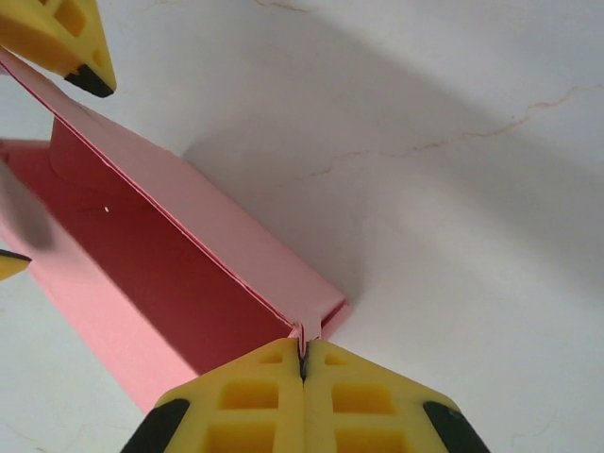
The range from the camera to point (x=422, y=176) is 210 millimeters.
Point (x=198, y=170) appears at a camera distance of 250 millimeters.
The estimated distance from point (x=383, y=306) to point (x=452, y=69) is 141 millimeters.
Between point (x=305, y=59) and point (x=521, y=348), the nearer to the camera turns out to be point (x=521, y=348).
